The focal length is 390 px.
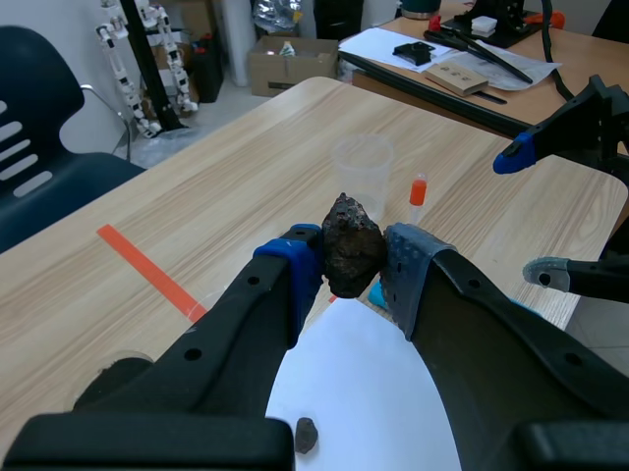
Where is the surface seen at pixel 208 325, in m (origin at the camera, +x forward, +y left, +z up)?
(0.084, 0.024, -0.018)

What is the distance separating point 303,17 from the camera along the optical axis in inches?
82.75

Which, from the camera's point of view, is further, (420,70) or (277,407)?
(420,70)

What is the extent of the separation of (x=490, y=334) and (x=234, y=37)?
91.58 inches

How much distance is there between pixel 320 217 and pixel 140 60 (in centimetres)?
147.1

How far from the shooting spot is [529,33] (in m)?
0.987

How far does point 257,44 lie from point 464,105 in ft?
5.586

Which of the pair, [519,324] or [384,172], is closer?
[519,324]

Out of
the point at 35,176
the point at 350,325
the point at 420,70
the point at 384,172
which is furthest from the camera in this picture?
the point at 35,176

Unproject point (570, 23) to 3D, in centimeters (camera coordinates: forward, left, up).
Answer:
(107.7, -71.1, 62.0)

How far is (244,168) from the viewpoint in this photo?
1.963 feet

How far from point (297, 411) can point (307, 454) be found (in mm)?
37

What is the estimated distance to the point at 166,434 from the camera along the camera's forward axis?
0.051 meters

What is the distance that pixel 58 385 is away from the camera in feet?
1.235

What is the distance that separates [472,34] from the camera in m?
0.965

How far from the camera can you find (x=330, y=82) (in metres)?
0.780

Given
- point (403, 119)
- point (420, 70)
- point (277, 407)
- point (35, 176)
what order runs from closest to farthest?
point (277, 407), point (403, 119), point (420, 70), point (35, 176)

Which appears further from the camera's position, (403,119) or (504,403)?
(403,119)

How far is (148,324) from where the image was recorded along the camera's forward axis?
1.378 ft

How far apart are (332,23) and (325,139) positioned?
1806mm

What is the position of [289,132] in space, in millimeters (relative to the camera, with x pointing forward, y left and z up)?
(660, 49, 187)

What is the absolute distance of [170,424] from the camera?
0.171 feet
